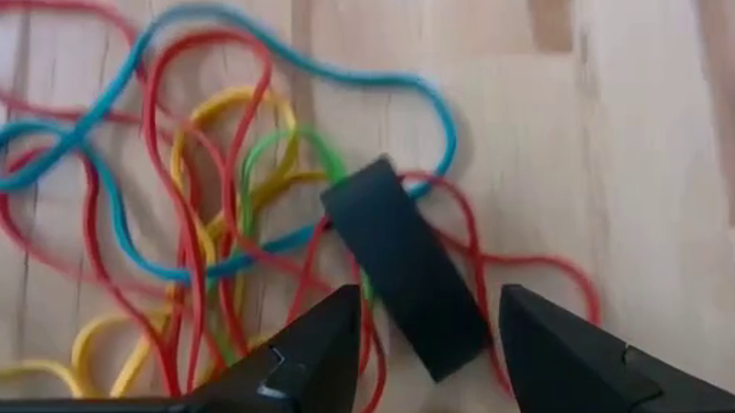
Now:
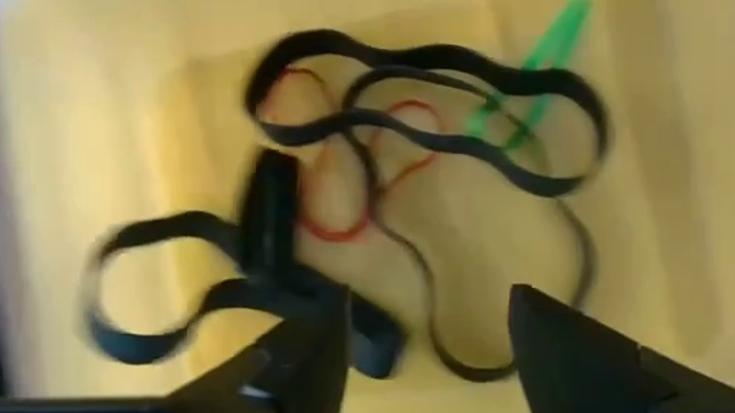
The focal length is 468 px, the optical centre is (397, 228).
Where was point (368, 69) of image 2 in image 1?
out of view
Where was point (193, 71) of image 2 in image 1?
out of view
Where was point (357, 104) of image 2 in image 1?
out of view
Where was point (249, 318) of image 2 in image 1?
out of view
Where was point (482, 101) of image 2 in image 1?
out of view
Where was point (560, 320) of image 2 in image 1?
on the gripper
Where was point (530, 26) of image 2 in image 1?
out of view
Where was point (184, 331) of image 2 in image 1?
out of view
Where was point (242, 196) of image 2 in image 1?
out of view
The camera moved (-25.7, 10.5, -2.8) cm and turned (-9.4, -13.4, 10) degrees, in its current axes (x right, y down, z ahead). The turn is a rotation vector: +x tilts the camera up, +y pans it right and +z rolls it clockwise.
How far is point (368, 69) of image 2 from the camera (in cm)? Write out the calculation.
Match in image 1: out of view, so can't triangulate
Estimated depth ≈ 20.4 cm
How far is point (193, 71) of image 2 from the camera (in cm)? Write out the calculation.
Match in image 1: out of view, so can't triangulate
Estimated depth ≈ 22.1 cm
